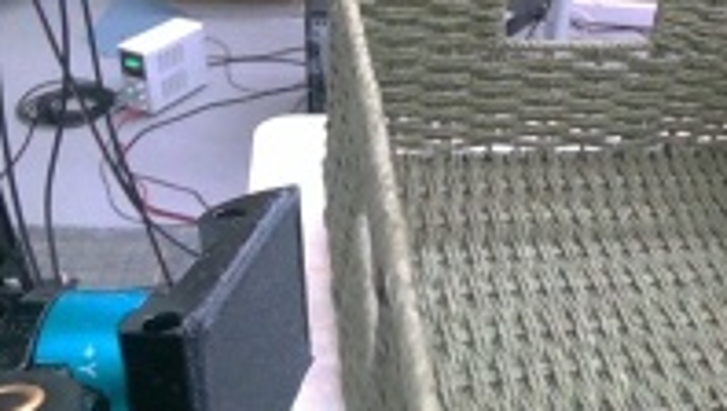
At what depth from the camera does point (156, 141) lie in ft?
5.957

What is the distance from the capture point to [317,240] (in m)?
0.402

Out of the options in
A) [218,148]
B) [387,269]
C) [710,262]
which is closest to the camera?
[387,269]

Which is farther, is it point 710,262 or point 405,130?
point 405,130

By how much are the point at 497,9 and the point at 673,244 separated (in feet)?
0.467

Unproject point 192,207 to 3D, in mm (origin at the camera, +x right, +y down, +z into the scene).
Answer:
(-323, 5, 1602)

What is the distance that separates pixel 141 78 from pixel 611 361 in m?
1.711

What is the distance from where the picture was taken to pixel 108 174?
1.694 m

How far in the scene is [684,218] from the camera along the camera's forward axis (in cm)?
38.4

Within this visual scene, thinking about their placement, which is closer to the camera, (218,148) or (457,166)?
(457,166)

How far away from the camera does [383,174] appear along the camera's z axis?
0.200 m

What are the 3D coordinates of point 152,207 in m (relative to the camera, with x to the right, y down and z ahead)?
(-0.397, 0.005, 1.596)

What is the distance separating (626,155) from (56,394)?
0.403 meters

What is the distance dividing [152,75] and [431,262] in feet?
5.362

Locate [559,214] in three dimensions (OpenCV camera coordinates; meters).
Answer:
(0.098, 0.005, 0.388)

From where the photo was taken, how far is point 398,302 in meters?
0.160

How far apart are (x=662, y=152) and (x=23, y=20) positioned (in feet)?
7.459

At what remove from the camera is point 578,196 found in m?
0.400

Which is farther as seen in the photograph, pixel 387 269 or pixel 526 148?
pixel 526 148

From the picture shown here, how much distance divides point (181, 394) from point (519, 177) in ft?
1.161

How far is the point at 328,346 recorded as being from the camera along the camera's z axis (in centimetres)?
34.3

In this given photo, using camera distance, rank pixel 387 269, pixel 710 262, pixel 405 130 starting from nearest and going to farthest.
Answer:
pixel 387 269 < pixel 710 262 < pixel 405 130

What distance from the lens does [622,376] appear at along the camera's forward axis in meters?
0.299
